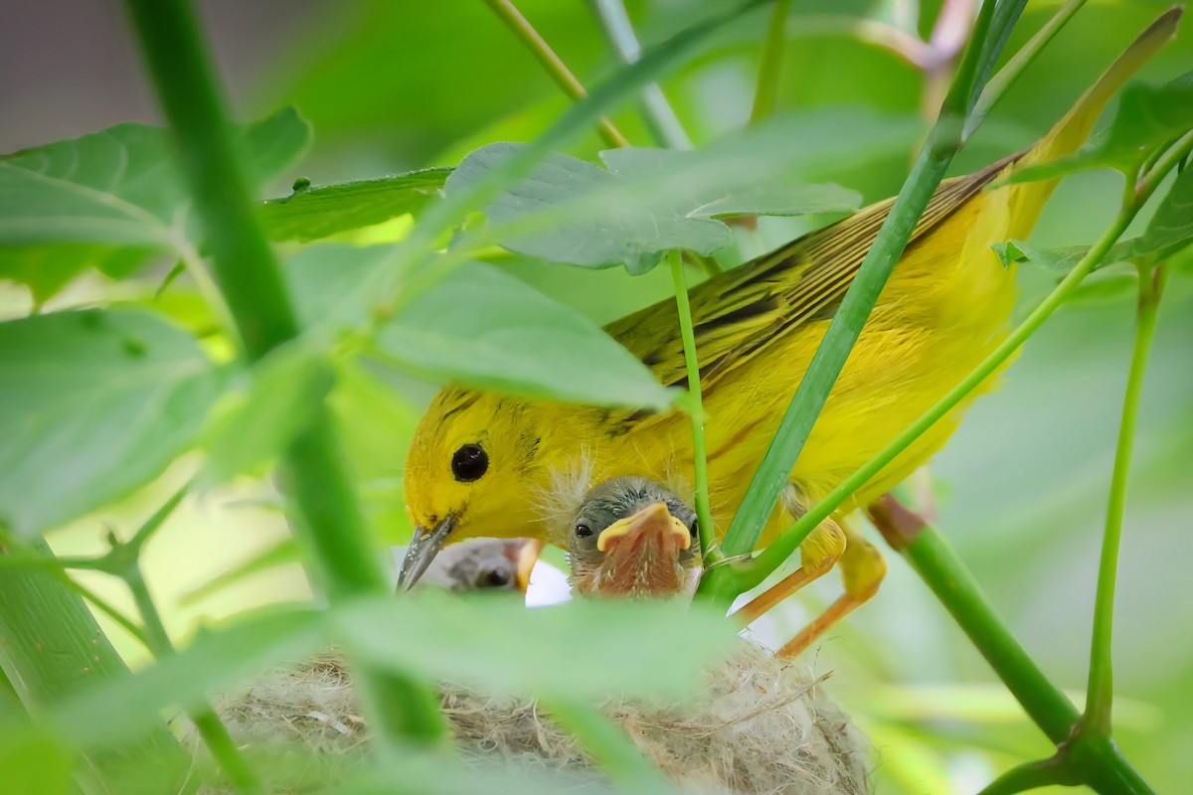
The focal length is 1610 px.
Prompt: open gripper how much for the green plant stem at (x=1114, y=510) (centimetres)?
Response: About 0.2 cm.

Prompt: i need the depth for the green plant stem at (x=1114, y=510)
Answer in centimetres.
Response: About 22.5 cm.

